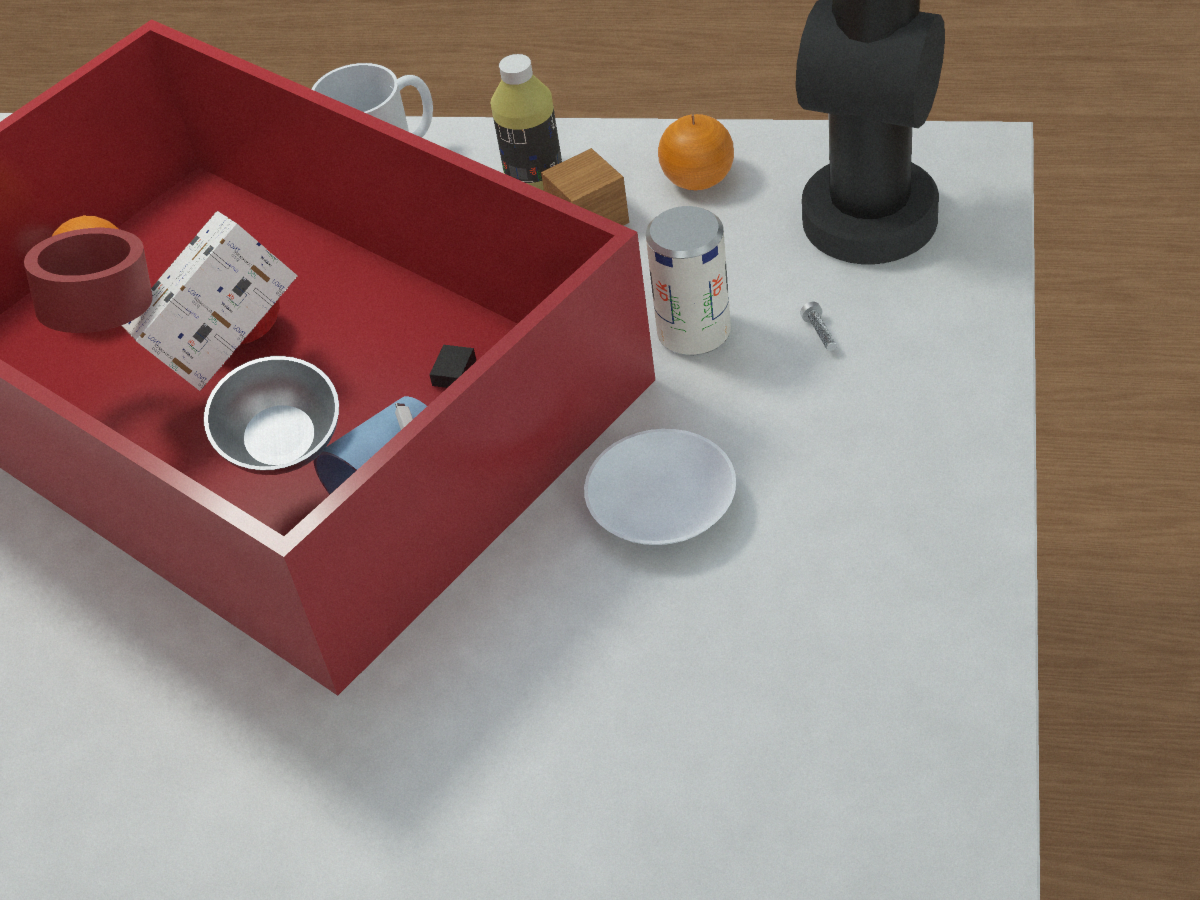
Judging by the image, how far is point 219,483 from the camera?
1482mm

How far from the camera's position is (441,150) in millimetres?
1487

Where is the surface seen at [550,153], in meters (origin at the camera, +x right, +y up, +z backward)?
(-0.048, 0.287, -1.677)

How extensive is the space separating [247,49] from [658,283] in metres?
2.006

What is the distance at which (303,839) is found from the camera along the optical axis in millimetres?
1240

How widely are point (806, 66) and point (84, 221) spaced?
26.52 inches

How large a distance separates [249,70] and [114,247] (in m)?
0.232

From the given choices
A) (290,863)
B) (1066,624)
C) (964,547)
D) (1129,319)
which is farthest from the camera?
(1129,319)

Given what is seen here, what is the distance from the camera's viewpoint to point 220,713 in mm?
1323

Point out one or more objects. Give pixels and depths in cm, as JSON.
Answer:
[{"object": "cube", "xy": [589, 185], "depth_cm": 161.3}, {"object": "bowl", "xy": [272, 415], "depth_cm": 142.1}]

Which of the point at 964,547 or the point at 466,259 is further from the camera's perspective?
the point at 466,259

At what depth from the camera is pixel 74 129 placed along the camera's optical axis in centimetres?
164.4

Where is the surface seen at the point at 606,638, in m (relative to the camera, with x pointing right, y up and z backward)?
(0.005, -0.145, -1.331)

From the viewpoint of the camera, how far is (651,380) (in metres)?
1.506

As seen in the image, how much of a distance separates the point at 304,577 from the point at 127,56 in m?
0.681

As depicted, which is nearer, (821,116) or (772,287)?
(772,287)

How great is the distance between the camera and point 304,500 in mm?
1458

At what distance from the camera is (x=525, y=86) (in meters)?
1.628
